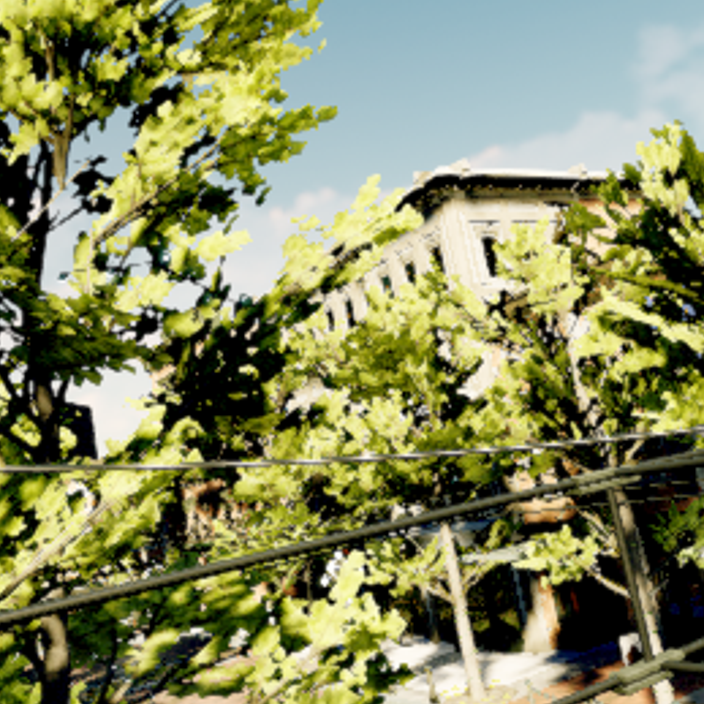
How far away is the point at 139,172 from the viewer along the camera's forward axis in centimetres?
497

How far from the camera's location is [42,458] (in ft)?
21.2

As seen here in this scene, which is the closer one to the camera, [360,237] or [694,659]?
[360,237]

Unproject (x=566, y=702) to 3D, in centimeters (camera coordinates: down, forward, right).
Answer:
(93, 238, 58)

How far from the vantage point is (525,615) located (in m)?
25.2

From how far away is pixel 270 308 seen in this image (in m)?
6.85

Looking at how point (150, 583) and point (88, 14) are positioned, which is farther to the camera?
point (88, 14)

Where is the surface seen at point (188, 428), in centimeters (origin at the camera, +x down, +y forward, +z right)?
(237, 2938, -525)

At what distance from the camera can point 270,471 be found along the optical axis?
28.1 metres

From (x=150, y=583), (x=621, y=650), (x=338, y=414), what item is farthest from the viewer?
(x=338, y=414)

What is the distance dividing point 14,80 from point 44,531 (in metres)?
2.84

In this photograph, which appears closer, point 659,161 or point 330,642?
point 330,642

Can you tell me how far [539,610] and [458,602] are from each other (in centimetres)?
436

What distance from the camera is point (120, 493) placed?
5.87m

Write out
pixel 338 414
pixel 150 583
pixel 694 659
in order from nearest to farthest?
1. pixel 150 583
2. pixel 694 659
3. pixel 338 414

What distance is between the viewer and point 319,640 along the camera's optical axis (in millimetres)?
6602

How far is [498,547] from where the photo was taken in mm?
22839

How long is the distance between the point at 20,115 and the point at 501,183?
2340 cm

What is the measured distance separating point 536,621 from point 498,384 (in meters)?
10.1

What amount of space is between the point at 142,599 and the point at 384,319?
1458cm

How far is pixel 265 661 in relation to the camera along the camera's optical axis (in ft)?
21.8

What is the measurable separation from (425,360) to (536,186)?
1062 cm

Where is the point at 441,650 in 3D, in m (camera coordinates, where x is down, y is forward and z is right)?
(9.21, 27.90, 2.92)
